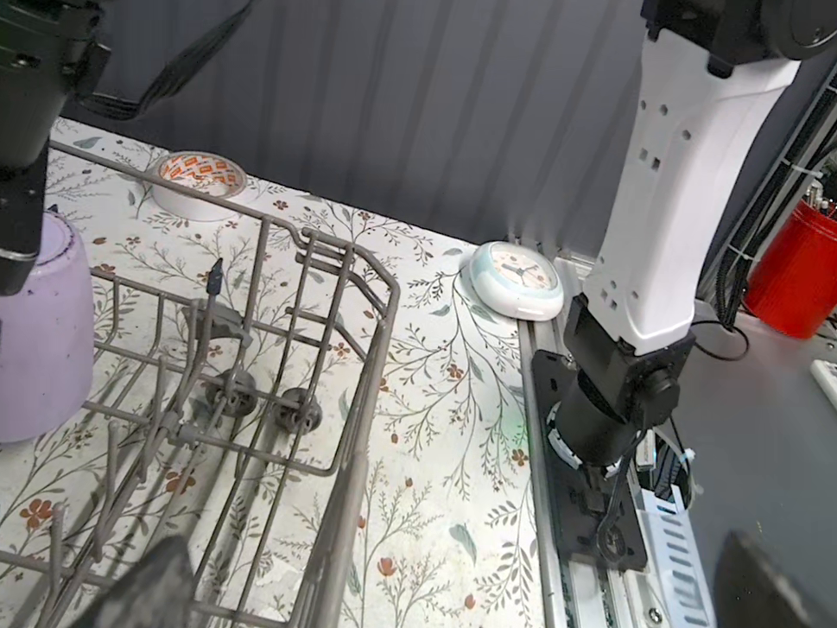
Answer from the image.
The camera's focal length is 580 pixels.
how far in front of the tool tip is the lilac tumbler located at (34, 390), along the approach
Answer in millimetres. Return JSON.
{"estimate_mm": 183}
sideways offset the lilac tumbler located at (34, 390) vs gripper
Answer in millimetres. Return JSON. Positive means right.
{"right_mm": -220}
